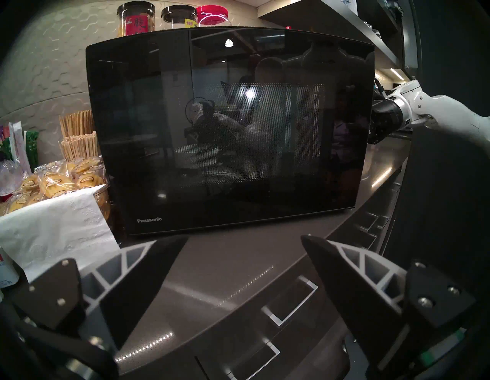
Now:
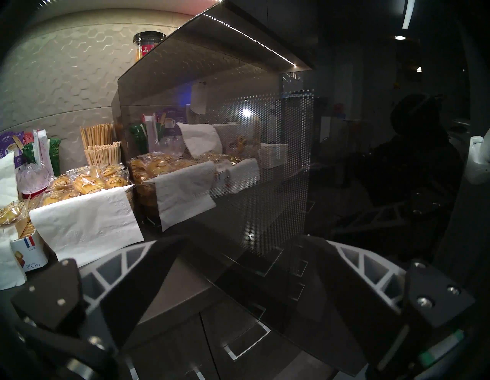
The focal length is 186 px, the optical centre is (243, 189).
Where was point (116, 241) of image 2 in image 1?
[88, 256]
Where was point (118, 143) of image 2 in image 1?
[96, 132]
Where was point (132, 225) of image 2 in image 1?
[106, 237]
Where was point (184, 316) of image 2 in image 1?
[173, 364]
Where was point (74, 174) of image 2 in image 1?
[41, 172]
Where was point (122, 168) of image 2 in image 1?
[98, 162]
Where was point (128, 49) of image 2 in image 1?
[113, 26]
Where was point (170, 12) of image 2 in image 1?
out of view
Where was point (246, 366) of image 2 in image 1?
out of view
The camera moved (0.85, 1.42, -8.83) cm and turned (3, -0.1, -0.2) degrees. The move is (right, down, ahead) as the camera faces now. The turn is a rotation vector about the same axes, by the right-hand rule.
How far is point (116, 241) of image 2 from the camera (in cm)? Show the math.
Match in image 1: (88, 256)
Lens distortion: too large to triangulate
Estimated depth ≈ 32.0 cm
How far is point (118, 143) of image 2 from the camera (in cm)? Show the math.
Match in image 1: (96, 132)
Lens distortion: too large to triangulate
Estimated depth ≈ 48.0 cm
